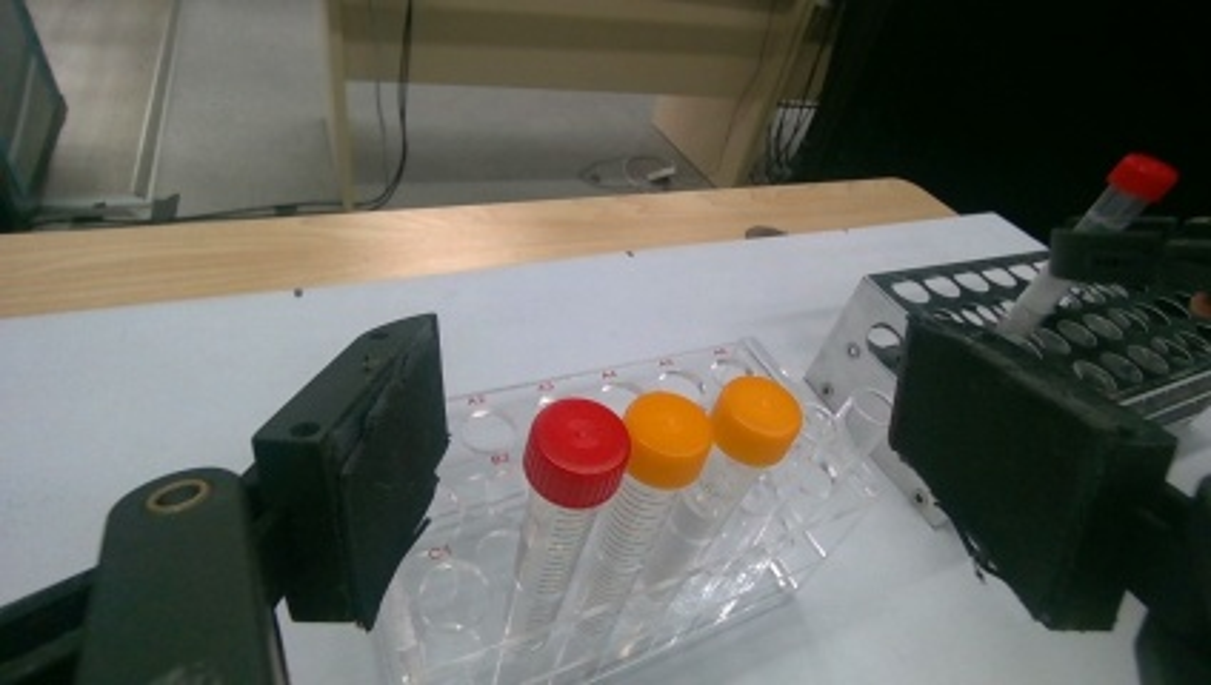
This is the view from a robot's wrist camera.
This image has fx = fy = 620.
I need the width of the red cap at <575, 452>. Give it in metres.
0.020 metres.
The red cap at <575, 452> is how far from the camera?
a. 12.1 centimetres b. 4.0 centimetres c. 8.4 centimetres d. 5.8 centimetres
a
